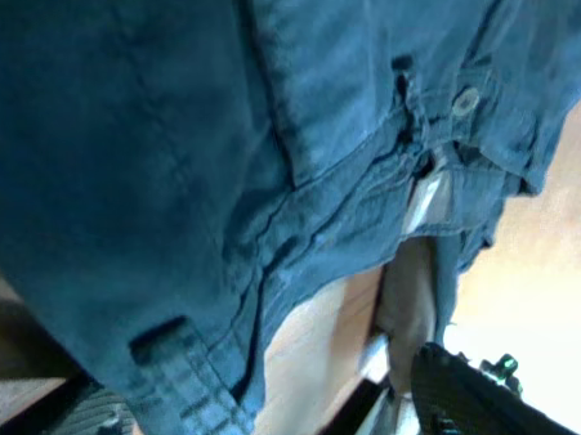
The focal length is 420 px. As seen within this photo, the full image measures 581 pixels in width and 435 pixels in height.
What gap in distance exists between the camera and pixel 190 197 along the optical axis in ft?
0.278

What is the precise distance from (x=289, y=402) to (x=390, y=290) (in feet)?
0.347

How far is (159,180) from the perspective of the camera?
0.251 ft

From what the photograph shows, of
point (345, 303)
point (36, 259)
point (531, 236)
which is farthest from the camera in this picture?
point (531, 236)

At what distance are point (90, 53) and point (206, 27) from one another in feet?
0.087

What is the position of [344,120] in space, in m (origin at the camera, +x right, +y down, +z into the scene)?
(0.016, -0.028, 0.122)

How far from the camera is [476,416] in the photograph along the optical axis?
68 millimetres

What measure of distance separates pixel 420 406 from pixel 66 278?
7.6 centimetres

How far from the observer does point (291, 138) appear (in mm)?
108

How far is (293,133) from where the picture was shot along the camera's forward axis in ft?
0.352

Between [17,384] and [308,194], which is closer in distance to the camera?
[17,384]

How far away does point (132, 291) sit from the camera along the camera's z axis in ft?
0.245

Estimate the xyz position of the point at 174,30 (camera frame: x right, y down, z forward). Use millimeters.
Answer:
(-20, -32, 71)

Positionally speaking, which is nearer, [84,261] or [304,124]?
[84,261]

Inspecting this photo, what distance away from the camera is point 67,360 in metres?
0.080

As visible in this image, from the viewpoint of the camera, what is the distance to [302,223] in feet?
0.400

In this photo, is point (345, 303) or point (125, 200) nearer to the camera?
point (125, 200)

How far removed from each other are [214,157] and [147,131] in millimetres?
20

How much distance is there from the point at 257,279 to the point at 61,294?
0.184 feet

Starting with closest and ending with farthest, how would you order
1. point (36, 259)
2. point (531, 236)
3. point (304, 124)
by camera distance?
1. point (36, 259)
2. point (304, 124)
3. point (531, 236)

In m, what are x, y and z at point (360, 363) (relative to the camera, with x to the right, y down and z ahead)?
(0.056, 0.119, 0.343)

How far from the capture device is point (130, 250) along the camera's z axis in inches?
2.82

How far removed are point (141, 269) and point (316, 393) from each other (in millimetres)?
213
